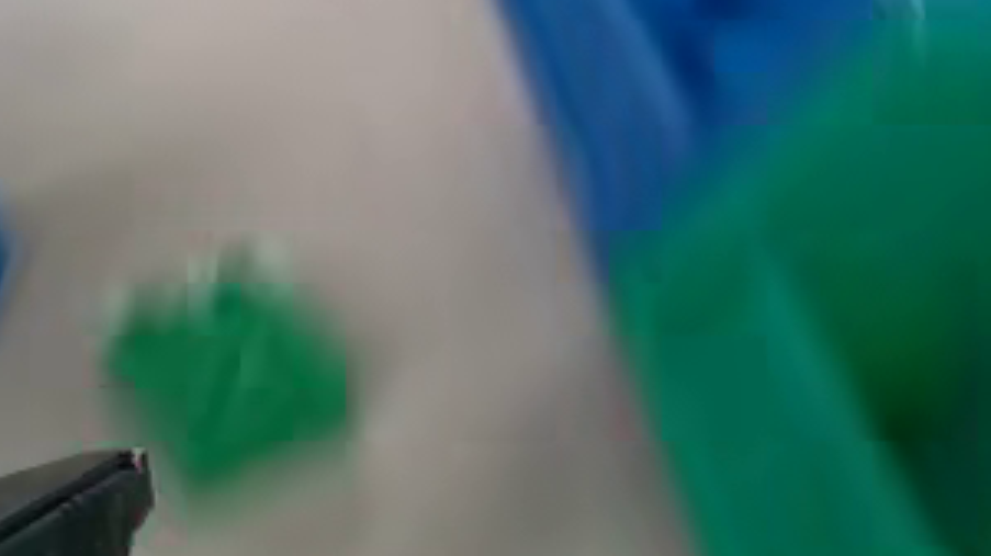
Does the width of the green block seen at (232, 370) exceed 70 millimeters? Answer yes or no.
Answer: No.
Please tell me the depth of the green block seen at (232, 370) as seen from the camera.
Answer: Approximately 219 millimeters.
